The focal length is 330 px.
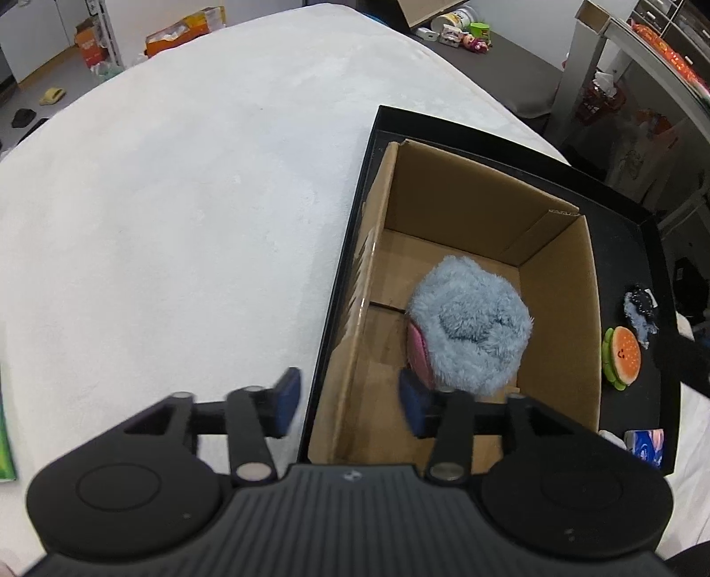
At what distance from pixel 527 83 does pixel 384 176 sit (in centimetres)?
60.3

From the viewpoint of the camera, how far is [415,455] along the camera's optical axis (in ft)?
0.672

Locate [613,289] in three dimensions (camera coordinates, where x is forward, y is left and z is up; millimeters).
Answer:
(287, -294, 8)

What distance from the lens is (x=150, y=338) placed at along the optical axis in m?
0.221

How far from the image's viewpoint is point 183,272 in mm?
244

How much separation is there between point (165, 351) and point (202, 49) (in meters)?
0.489

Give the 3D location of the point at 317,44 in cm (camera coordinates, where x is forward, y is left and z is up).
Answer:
(40.2, 5.4, 39.0)

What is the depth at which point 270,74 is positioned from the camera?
1.182ft

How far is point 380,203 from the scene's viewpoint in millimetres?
159

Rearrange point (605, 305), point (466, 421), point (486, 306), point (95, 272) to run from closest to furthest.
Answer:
1. point (466, 421)
2. point (486, 306)
3. point (95, 272)
4. point (605, 305)

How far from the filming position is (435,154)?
18.9 centimetres

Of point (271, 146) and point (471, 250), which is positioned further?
point (271, 146)

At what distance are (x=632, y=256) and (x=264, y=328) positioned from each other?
43.8cm

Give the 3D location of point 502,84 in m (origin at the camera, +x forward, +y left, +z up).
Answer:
(0.473, -0.278, 0.389)

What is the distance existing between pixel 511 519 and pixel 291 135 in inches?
13.86

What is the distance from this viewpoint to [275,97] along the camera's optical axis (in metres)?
0.340

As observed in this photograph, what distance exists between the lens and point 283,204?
0.277 metres

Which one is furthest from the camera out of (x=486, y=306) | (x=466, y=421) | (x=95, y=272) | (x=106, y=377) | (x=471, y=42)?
(x=471, y=42)

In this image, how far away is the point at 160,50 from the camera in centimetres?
75.7

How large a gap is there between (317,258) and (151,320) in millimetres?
143

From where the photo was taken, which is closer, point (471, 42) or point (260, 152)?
point (260, 152)

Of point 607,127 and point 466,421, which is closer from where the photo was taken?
point 466,421

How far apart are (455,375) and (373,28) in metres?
0.573
